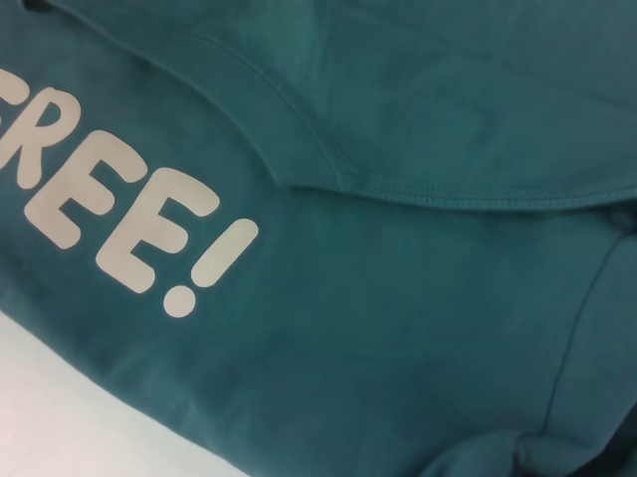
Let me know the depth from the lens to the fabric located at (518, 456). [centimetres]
Depth: 21.3 centimetres.
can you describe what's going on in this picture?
it's a close view of a teal piece of fabric, maybe clothing, with chunky pale letters reading "ree!" and part of another letter cut off at the left edge. a stitched flap or pocket-like layer runs across the upper part, and there's a plain white surface showing at the bottom left.
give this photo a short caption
close-up of teal fabric with printed lettering
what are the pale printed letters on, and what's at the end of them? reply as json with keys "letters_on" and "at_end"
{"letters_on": "teal fabric", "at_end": "exclamation mark"}
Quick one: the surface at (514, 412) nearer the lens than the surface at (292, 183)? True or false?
true
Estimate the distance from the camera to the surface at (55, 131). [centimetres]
29.0 centimetres or so.
